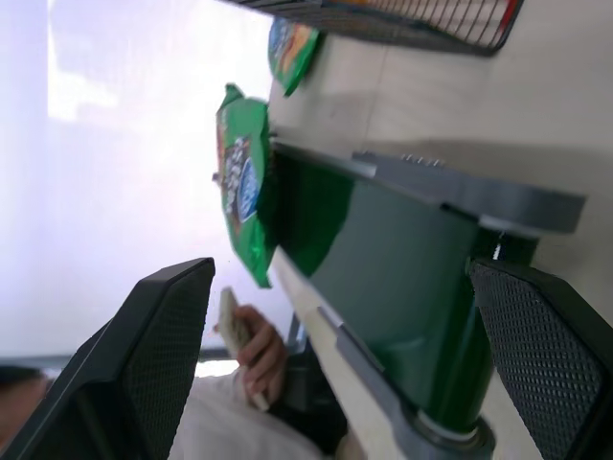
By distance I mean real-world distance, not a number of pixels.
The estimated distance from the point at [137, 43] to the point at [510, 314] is 898 millimetres.
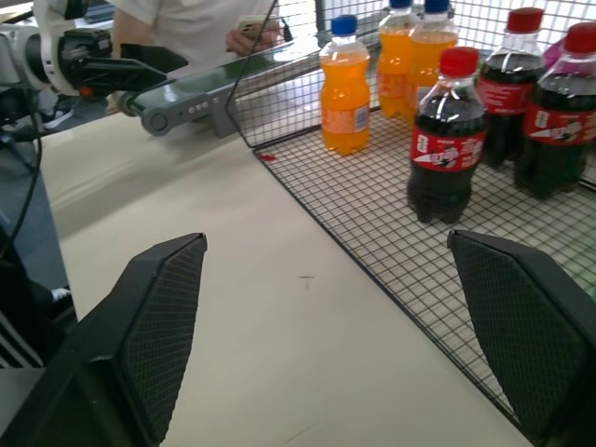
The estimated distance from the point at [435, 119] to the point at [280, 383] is 239 millimetres.
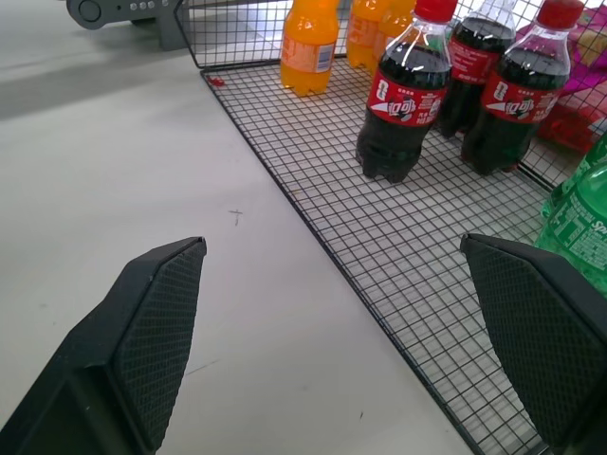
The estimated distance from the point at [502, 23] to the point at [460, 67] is 49 millimetres.
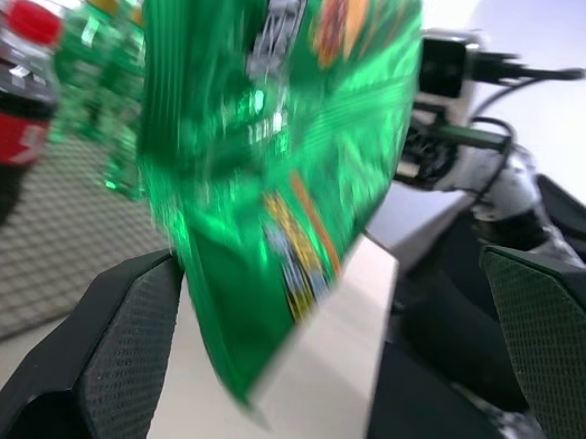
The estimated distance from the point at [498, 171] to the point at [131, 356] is 375 millimetres.
